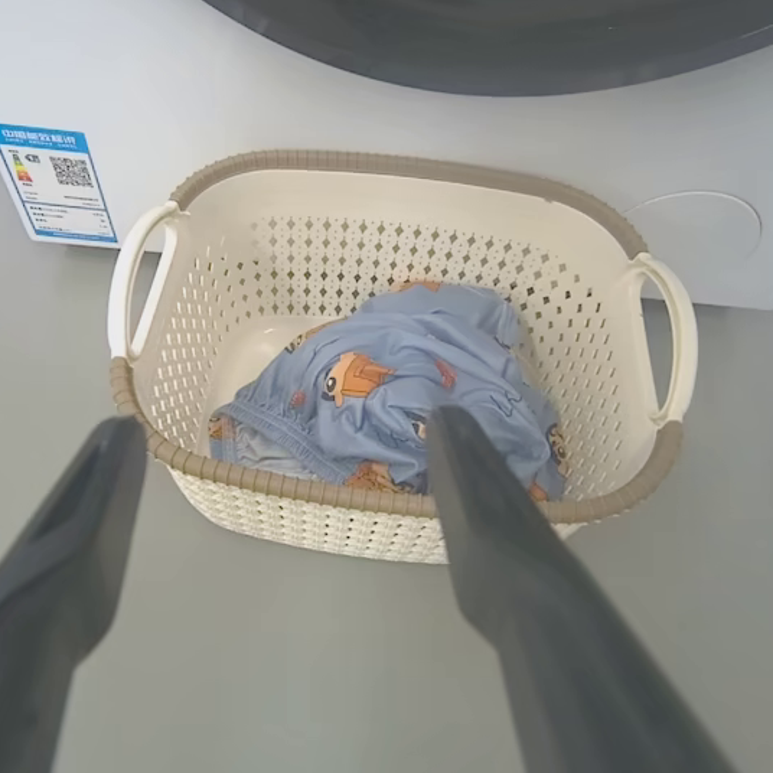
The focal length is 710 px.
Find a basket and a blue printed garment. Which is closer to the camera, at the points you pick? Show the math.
Basket: pixel (303, 228), depth ≈ 47.2 cm
Blue printed garment: pixel (323, 423), depth ≈ 38.8 cm
Compare the depths: 38.8 < 47.2
Closer to the camera: blue printed garment
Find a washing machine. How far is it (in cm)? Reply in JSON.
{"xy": [669, 5], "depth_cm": 29.8}
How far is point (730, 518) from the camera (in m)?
0.442
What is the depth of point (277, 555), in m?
0.423
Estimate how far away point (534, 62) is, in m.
0.328
